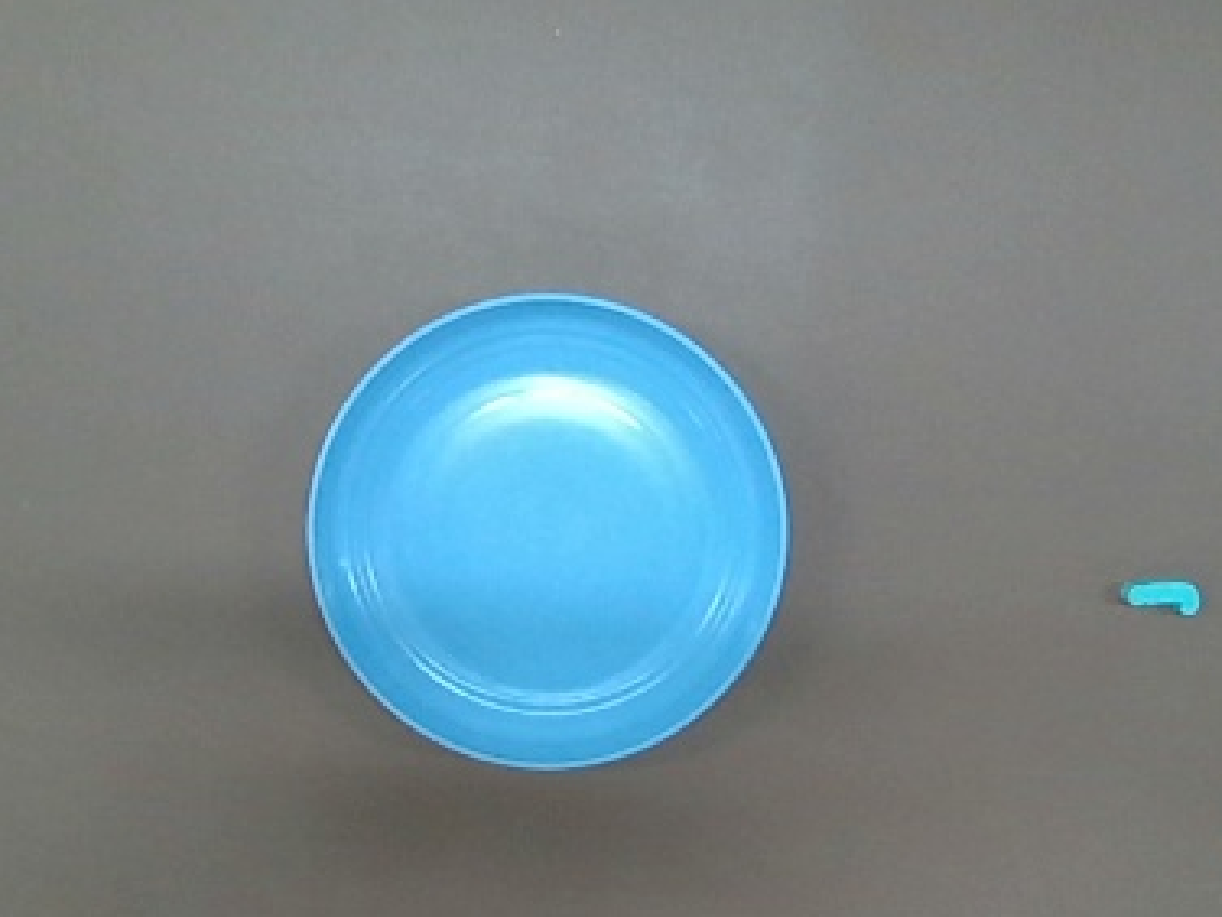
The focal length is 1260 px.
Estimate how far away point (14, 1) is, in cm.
50.0
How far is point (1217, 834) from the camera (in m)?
0.580
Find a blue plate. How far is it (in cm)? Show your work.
Position in the image: (544, 492)
Opposite edges: (310, 531), (788, 531)
Size in pixels = 788 - 310 = 478 px
True size ≈ 19.7 cm
Depth = focal length × true size / size in pixels = 1260 × 19.7 / 478 = 51.9 cm
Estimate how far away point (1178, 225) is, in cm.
53.2
